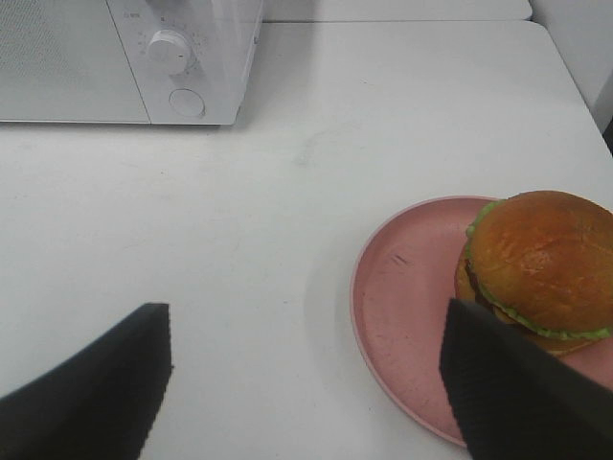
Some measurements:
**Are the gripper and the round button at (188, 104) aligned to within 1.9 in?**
No.

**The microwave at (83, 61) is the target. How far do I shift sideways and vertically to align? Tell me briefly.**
Approximately 8.2 in left and 1.6 in up.

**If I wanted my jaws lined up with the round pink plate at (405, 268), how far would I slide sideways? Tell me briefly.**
Around 3.6 in right.

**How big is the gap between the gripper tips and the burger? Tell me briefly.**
approx 8.9 in

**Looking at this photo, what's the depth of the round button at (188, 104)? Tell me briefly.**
About 19.7 in.

